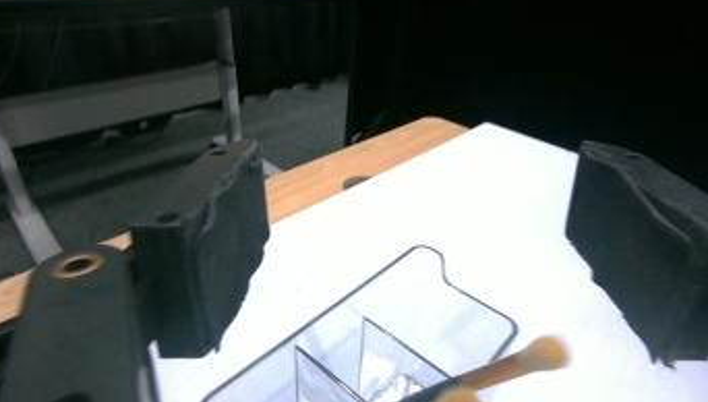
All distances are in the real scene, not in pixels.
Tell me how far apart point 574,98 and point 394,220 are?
797mm

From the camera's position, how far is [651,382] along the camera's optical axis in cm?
28.1

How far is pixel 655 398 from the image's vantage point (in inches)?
10.66

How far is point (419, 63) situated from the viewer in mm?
1413

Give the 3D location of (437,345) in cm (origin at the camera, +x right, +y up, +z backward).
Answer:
(4.6, -7.9, -24.5)

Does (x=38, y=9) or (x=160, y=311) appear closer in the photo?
(x=160, y=311)

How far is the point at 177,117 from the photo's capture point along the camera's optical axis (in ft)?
7.478

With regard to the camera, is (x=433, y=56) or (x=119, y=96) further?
(x=119, y=96)

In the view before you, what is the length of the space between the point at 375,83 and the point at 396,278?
4.529 ft

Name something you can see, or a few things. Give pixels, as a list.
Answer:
- wooden-handled brush [487,380]

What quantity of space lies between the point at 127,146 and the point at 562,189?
1933 mm

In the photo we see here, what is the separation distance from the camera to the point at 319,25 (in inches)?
99.51

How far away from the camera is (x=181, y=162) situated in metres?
1.879

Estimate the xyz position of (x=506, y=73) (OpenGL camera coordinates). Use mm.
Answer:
(401, 335, -1145)

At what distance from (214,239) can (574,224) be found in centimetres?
8.5

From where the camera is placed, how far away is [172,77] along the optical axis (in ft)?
5.405

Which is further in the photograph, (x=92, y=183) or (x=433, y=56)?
(x=92, y=183)

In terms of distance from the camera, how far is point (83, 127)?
5.030 feet
